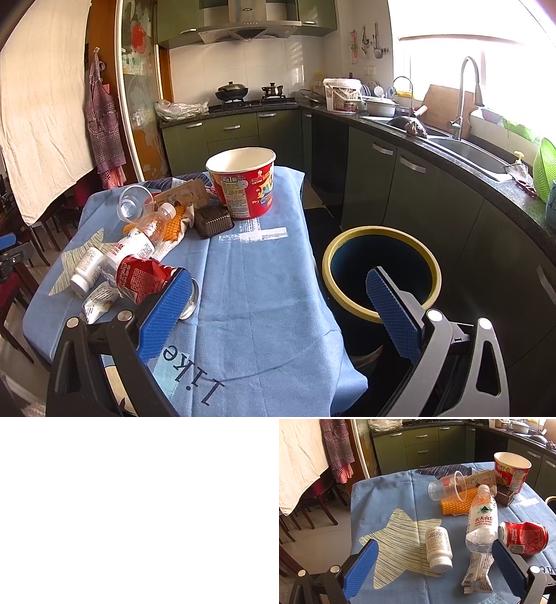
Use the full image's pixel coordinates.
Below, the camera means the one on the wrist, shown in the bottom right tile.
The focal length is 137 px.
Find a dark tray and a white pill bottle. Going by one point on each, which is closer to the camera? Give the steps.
Dark tray: at (503, 495), depth ~ 35.3 cm
White pill bottle: at (439, 549), depth ~ 22.5 cm
Depths: 22.5 < 35.3
Closer to the camera: white pill bottle
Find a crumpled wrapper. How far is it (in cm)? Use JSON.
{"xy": [478, 574], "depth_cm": 19.3}
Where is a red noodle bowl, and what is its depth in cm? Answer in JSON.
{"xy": [511, 472], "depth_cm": 34.8}
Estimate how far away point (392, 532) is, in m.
0.319
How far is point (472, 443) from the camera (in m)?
1.635
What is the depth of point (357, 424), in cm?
101.3
